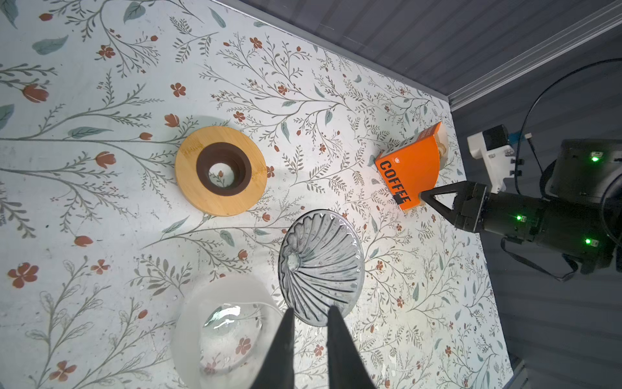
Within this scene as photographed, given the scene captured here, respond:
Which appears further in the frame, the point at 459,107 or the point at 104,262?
the point at 459,107

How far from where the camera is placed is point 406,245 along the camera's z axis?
43.3 centimetres

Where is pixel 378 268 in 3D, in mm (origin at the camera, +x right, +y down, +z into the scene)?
(118, 120, 382)

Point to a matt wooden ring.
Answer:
[221, 170]

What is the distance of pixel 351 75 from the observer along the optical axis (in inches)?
17.57

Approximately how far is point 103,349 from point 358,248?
0.257 meters

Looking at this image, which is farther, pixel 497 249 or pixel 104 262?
pixel 497 249

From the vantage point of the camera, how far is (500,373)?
0.515 metres

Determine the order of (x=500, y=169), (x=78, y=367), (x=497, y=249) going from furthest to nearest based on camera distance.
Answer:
1. (x=497, y=249)
2. (x=500, y=169)
3. (x=78, y=367)

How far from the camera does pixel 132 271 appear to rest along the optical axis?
0.211 metres

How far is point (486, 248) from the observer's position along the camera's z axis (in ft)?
2.147

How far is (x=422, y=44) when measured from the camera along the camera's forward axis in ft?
1.649

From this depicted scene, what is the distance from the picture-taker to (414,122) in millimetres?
542

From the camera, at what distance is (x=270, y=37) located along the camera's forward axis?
0.356 meters

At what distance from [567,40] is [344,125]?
59.3cm

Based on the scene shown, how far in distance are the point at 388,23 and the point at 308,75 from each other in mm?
211

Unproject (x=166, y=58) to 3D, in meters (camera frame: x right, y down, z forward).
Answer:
(-0.176, -0.155, 0.265)

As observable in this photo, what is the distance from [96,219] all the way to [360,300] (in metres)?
0.343
